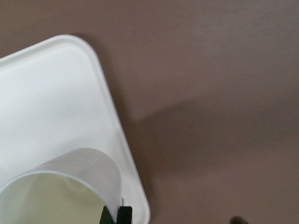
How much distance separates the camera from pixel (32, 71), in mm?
259 millimeters
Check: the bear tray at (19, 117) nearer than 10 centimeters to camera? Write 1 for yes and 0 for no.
0
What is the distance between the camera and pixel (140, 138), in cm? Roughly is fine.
27 centimeters
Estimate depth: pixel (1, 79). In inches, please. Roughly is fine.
10 inches
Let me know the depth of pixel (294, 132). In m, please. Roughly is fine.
0.25 meters
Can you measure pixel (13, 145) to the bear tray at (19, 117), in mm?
34 millimeters
